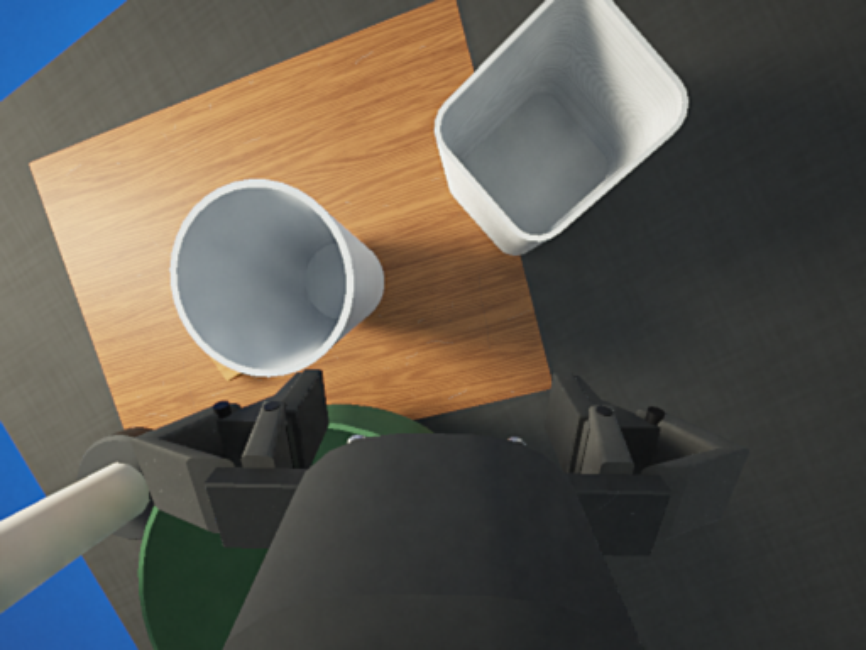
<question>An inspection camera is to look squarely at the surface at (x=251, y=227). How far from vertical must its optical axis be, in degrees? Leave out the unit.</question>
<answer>83</answer>
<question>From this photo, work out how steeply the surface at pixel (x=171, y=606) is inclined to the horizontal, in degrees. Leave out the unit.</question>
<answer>85</answer>
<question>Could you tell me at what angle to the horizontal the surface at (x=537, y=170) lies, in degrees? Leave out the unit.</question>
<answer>0</answer>
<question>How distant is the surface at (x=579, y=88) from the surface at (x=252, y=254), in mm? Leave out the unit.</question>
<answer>212</answer>
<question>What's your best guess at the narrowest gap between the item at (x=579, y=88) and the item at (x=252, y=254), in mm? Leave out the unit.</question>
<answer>59</answer>
